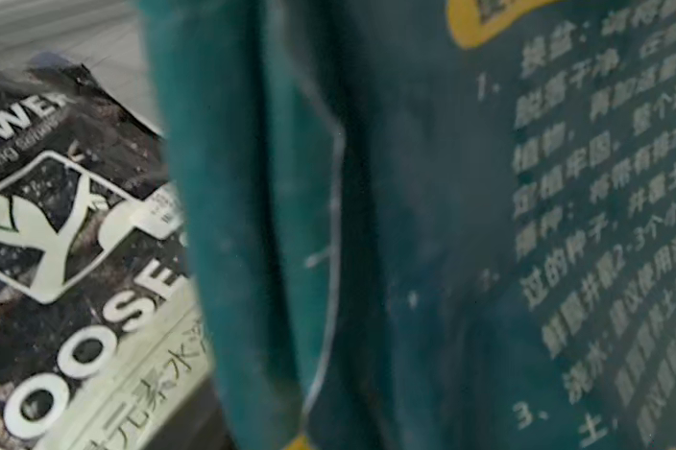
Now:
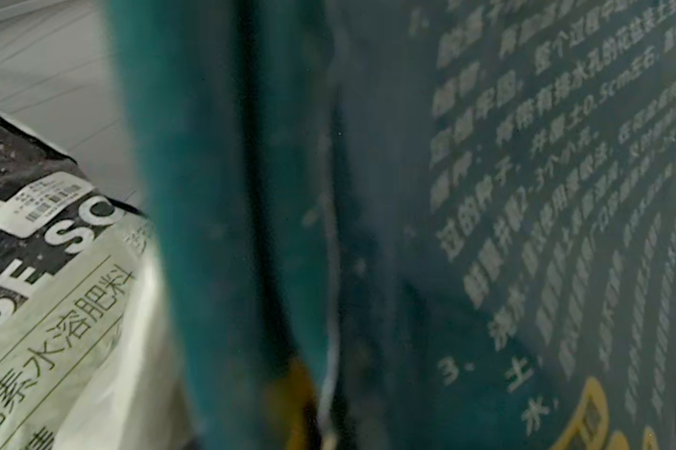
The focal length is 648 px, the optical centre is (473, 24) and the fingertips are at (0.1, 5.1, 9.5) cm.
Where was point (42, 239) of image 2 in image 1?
[177, 241]
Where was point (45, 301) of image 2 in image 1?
[181, 304]
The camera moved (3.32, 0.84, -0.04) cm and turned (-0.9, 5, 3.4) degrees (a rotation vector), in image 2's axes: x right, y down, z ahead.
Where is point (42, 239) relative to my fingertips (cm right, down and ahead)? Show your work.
Match in image 1: (177, 241)
Lens distortion: small
Without the rotation = (177, 241) rotated by (0.9, -5, -3.4) degrees = (121, 259)
Shift in x = 121 - 42 = 79 px
Pixels from centre = 121 - 473 = -352 px
Depth = (focal length * move right - pixels from centre * move ahead) / shift = (648 * 3.32 - (-352) * (-0.04)) / 79 = (2151.36 - 14.08) / 79 = 2137.28 / 79 = 27.1 cm
Right of the camera ~ -18.2 cm
Down from the camera ~ 8.5 cm
Offset = (right, down, depth) - fingertips = (-18.2, 8.5, 27.1) - (0.1, 5.1, 9.5) = (-18.3, 3.4, 17.6) cm
Would the fingertips close on that exact spot? no
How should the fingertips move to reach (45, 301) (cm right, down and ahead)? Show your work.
Match in image 1: (181, 304)
Lens distortion: small
Without the rotation = (181, 304) rotated by (0.9, -5, -3.4) degrees = (130, 323)
Shift in x = 130 - 45 = 85 px
Pixels from centre = 130 - 473 = -343 px
Depth = (focal length * move right - pixels from centre * move ahead) / shift = (648 * 3.32 - (-343) * (-0.04)) / 85 = (2151.36 - 13.72) / 85 = 2137.64 / 85 = 25.1 cm
Right of the camera ~ -16.7 cm
Down from the camera ~ 10.1 cm
Offset = (right, down, depth) - fingertips = (-16.7, 10.1, 25.1) - (0.1, 5.1, 9.5) = (-16.8, 5.0, 15.6) cm
Would the fingertips close on that exact spot? no
